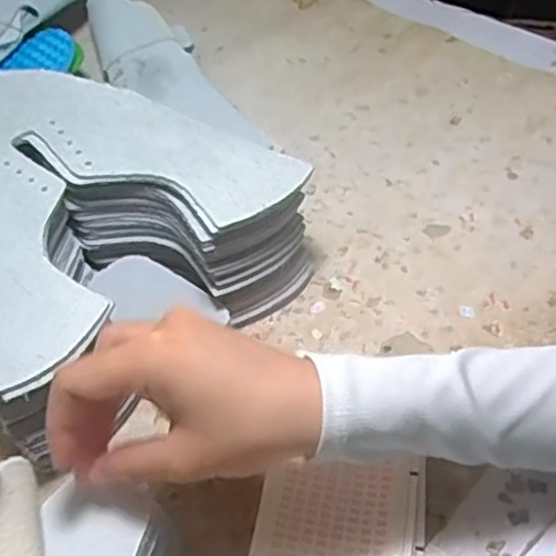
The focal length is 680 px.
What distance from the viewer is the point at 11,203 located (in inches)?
16.71

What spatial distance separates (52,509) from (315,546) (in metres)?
0.128

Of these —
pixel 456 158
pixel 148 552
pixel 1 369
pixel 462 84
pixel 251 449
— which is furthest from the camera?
pixel 462 84

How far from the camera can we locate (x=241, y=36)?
667 millimetres

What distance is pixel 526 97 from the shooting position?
55.4 cm

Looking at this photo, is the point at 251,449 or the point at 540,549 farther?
the point at 540,549

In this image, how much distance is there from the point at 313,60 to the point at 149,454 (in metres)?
0.449

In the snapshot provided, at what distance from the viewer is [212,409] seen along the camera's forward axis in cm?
27.4

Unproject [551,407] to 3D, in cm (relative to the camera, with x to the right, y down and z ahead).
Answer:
(12.1, 5.7, 29.3)

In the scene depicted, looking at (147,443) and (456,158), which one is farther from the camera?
(456,158)

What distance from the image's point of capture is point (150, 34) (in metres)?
0.642

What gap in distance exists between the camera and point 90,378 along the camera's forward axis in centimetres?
27.9

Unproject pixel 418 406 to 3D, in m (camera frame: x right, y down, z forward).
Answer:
(0.059, 0.054, 0.282)

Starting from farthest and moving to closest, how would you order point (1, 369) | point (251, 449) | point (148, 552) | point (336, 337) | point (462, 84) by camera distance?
point (462, 84), point (336, 337), point (1, 369), point (148, 552), point (251, 449)

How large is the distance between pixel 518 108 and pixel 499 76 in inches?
2.32

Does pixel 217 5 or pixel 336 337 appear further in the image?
pixel 217 5

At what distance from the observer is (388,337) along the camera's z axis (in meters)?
0.431

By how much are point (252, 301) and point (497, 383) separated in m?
0.188

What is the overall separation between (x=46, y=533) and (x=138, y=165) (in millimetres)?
221

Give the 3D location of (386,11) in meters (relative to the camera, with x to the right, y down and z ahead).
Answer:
(0.105, -0.258, 0.665)

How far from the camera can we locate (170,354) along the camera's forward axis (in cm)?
27.5

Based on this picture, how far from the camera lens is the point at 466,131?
54.0cm

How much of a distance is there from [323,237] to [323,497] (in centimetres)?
20.1
